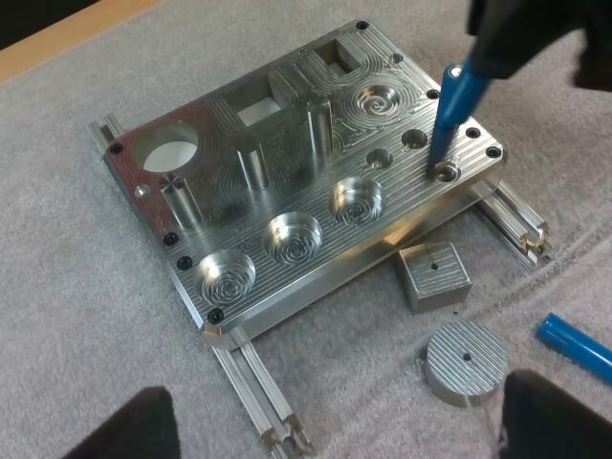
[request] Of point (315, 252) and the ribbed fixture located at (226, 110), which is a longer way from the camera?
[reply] ribbed fixture located at (226, 110)
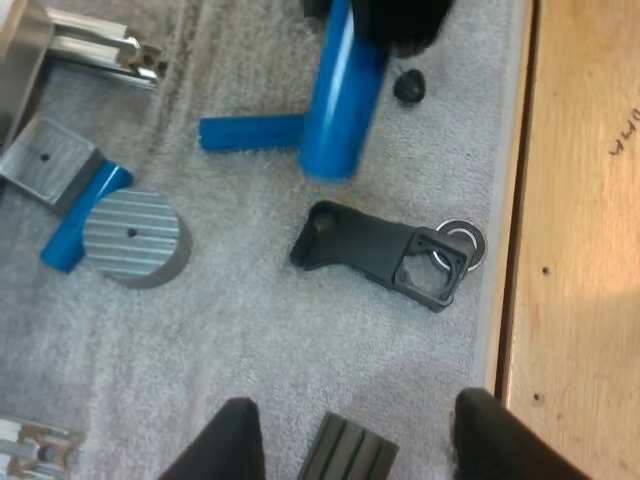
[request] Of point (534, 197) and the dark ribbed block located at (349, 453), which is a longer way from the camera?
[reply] point (534, 197)
